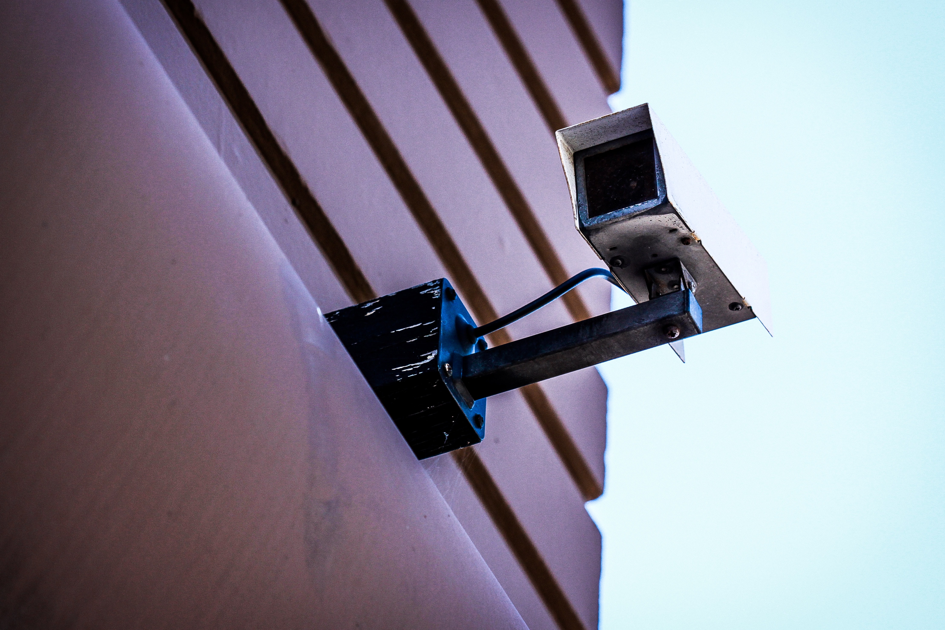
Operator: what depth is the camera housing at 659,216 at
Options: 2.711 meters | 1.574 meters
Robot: 1.574 meters
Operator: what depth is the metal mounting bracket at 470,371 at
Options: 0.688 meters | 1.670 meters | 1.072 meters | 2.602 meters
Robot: 1.670 meters
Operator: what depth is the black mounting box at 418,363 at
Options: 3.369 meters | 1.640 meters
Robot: 1.640 meters
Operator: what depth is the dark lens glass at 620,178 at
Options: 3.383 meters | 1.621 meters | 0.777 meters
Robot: 1.621 meters
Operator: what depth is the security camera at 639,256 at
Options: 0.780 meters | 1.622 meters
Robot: 1.622 meters
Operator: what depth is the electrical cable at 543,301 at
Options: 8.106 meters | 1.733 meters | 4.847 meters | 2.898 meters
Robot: 1.733 meters
